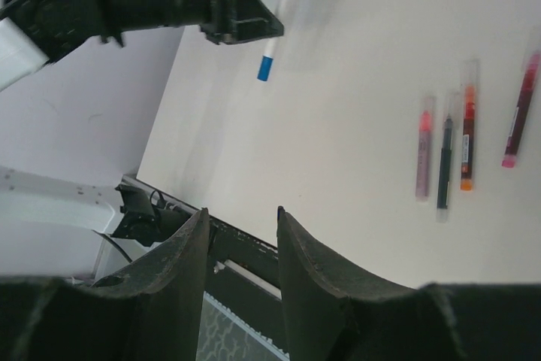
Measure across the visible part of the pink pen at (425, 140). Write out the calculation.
Actual span ≈ 12.3 cm
Edges: (421, 201), (428, 96)
Span in the image = √((428 - 421)² + (201 - 96)²) = 105 px
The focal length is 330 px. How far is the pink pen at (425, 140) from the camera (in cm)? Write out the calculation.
Distance = focal length · actual span / span in the image = 330 · 12.3 / 105 = 38.7 cm
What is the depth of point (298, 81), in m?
0.517
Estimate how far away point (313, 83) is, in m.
0.496
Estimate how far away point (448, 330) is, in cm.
3.1
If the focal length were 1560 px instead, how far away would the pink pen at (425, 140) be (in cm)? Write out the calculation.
Distance = focal length · actual span / span in the image = 1560 · 12.3 / 105 = 182.7 cm
